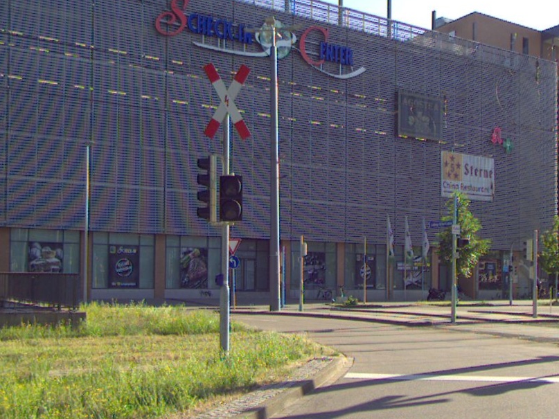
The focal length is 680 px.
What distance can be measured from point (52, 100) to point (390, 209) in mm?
29462

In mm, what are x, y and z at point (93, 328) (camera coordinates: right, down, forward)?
(-4844, 2976, 17462)

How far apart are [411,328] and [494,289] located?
49.0 metres

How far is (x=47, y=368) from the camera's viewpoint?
998 centimetres

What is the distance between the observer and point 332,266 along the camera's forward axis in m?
56.5

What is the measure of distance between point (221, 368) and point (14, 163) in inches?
1495

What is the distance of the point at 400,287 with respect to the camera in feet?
188

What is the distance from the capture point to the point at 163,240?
4865 cm

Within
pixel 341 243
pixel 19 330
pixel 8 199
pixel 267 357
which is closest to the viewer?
pixel 267 357

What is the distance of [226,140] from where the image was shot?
168 feet

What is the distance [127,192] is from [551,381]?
40.2 metres

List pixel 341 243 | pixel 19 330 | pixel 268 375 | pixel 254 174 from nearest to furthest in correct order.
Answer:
pixel 268 375
pixel 19 330
pixel 254 174
pixel 341 243

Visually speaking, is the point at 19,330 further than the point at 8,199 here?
No

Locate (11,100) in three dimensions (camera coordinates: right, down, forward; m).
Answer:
(-16.95, -6.58, 43.06)

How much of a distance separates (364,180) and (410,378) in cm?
4888

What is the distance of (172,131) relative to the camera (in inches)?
1924

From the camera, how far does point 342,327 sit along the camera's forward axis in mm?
19924

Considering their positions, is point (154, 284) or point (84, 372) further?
point (154, 284)

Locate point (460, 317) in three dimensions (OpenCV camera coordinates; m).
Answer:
(6.64, 3.83, 25.06)

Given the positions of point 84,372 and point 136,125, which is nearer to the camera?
point 84,372

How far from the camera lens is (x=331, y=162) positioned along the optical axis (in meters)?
56.7

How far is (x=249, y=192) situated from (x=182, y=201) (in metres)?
5.68

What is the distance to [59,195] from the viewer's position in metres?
44.4
